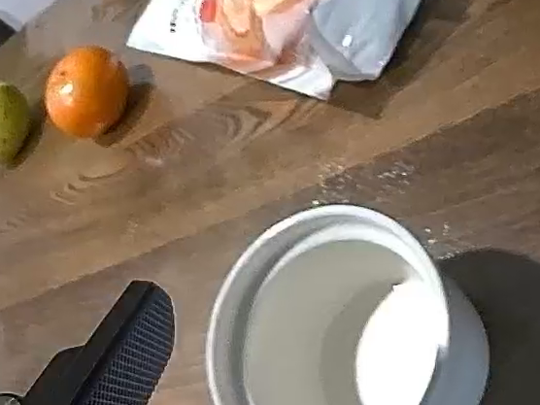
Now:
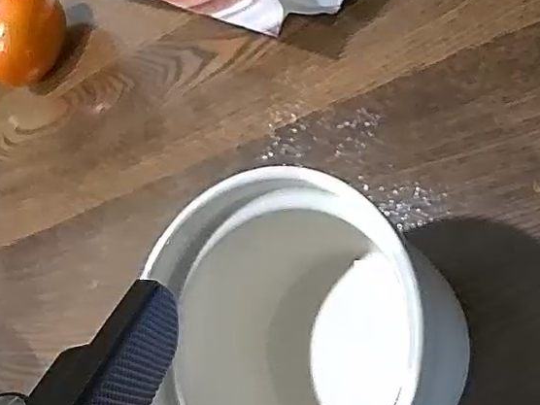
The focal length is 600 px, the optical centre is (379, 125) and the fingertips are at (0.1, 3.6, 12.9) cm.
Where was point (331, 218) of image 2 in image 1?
[376, 246]
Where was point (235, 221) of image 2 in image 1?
[297, 253]
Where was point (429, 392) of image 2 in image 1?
[451, 396]
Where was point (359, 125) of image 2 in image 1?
[397, 175]
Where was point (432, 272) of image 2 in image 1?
[459, 294]
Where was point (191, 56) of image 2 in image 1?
[248, 115]
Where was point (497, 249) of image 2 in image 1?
[512, 275]
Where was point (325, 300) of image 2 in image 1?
[368, 320]
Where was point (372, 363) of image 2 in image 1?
[407, 373]
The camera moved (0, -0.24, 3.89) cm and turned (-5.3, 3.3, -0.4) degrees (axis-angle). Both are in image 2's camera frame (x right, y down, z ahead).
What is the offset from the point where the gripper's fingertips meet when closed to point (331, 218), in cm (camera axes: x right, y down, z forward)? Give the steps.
Match in image 1: (376, 246)
Lens distortion: too large to triangulate
Estimated depth: about 15.7 cm
Right of the camera = (x - centre x) * depth / focal length = (331 - 379) * 15.7 / 600 = -1.3 cm
Down from the camera = (y - centre y) * depth / focal length = (218 - 125) * 15.7 / 600 = 2.4 cm
From the fingertips = (right, down, depth) - fingertips = (-1.3, 2.4, 15.7) - (0.1, 3.6, 12.9) = (-1.4, -1.2, 2.8) cm
Between the fingers? no
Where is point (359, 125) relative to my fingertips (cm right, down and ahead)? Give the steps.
Match in image 1: (397, 175)
Lens distortion: small
Corrected for the turn = (397, 175) rotated by (5.3, -3.3, 0.4) degrees = (362, 119)
Shift in y = 119 - 125 = -6 px, too small to triangulate
Estimated depth: about 21.8 cm
Right of the camera = (x - centre x) * depth / focal length = (359 - 379) * 21.8 / 600 = -0.7 cm
Down from the camera = (y - centre y) * depth / focal length = (125 - 125) * 21.8 / 600 = 0.0 cm
From the fingertips = (right, down, depth) - fingertips = (-0.7, 0.0, 21.8) - (0.1, 3.6, 12.9) = (-0.8, -3.6, 8.9) cm
Between the fingers? no
